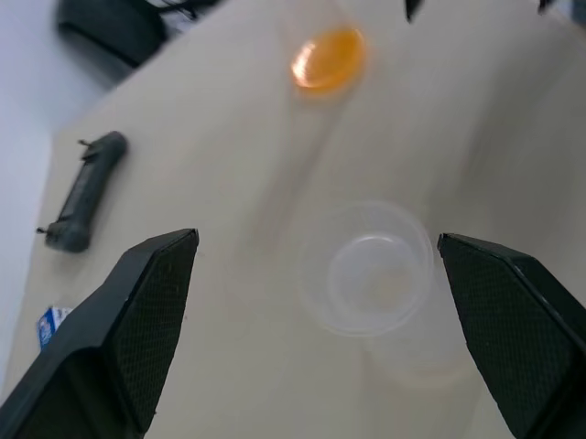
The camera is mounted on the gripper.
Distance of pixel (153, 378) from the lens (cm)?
7.0
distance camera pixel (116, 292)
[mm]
64
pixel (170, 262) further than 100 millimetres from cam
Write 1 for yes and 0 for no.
0
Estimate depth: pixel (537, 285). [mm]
66
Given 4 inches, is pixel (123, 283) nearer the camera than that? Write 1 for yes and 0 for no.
1
